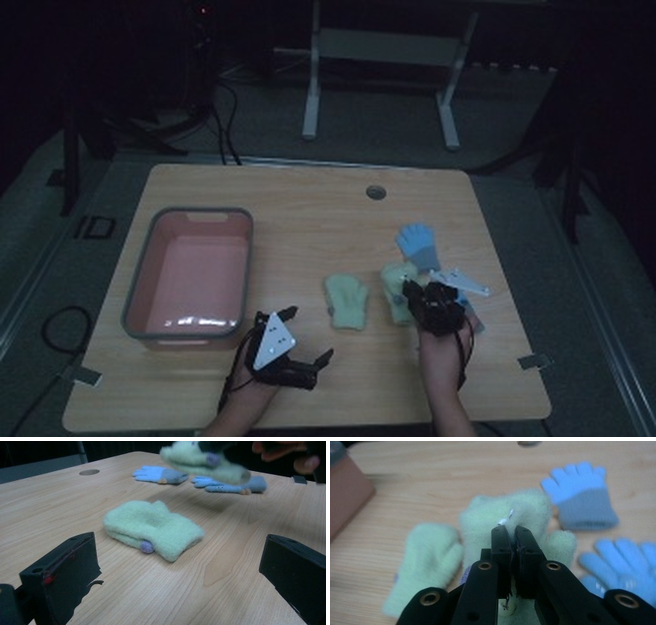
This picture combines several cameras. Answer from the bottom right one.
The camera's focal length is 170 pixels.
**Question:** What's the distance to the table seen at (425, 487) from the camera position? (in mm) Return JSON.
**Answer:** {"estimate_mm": 307}

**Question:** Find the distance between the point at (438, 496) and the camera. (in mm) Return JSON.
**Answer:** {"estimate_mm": 283}

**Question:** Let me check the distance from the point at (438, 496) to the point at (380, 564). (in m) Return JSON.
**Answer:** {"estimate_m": 0.134}

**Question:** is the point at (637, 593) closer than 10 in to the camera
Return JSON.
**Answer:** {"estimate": true}

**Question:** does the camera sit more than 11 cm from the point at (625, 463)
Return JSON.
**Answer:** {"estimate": true}

